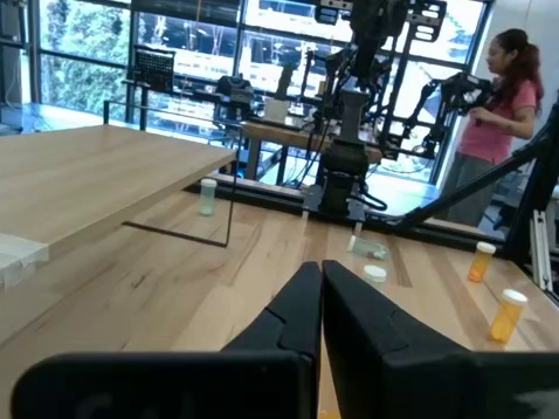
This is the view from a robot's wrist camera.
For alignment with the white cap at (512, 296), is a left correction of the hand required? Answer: no
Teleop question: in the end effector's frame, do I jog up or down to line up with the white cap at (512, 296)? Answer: down
